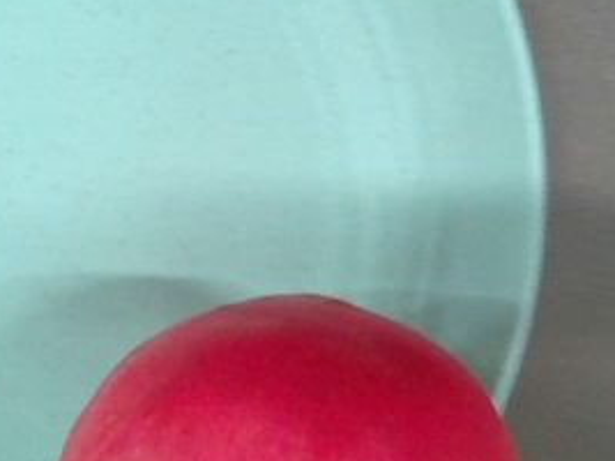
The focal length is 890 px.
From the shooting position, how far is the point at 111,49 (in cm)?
17.9

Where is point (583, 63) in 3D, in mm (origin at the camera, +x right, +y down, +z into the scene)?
(61, -37, 193)

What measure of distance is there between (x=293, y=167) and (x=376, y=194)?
0.018m

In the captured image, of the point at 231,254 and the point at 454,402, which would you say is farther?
the point at 231,254

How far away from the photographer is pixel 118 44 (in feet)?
0.587

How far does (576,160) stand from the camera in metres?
0.196

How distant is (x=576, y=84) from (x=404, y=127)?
0.043 metres

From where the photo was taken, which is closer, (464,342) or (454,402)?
(454,402)

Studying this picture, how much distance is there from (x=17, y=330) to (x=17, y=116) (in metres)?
0.043

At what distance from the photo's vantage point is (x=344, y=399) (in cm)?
12.7

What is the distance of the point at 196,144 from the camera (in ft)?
0.601

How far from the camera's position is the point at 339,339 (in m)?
0.136

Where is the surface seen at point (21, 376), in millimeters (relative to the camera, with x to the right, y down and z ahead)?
(-58, 30, 186)

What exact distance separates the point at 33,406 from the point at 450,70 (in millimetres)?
109

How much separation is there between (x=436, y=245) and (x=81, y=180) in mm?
73

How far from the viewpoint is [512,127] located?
0.573 ft

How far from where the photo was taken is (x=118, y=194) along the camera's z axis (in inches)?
7.21

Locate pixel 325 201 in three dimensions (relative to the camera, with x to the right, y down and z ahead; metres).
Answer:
(0.004, -0.006, 0.186)

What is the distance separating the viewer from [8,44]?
0.177m

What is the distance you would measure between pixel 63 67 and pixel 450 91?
0.254 feet
